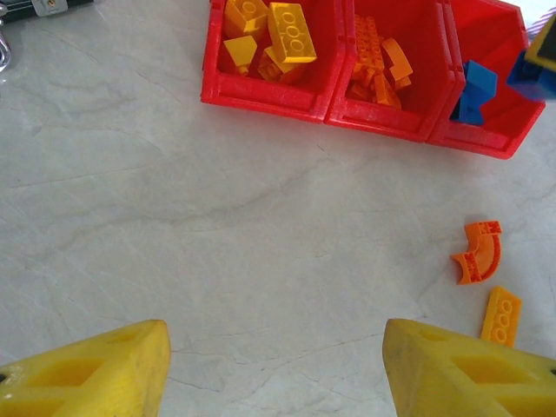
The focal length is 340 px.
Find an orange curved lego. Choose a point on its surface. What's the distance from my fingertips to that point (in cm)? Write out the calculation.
Where the fingertips would meet: pixel (275, 338), depth ≈ 9.3 cm
Orange curved lego: pixel (479, 262), depth ≈ 36.5 cm
Forward = object depth - fingertip depth = 36.5 - 9.3 = 27.2 cm
Right of the fingertips ≈ 22.3 cm
Down from the fingertips ≈ 2.2 cm
Distance = sqrt(forward^2 + right^2 + down^2) = sqrt(27.2^2 + 22.3^2 + 2.2^2) = 35.2 cm
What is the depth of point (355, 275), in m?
0.33
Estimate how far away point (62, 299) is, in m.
0.25
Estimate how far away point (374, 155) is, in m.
0.38
